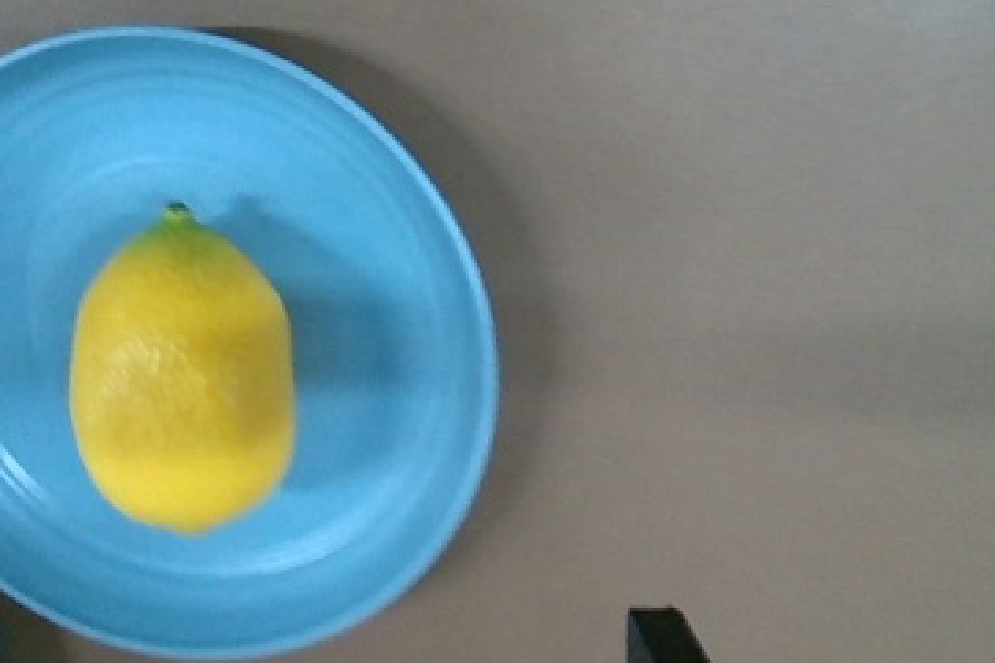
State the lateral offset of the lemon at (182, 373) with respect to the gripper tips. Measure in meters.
left 0.041 m
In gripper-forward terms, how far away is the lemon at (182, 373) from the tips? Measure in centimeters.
about 11.1 cm
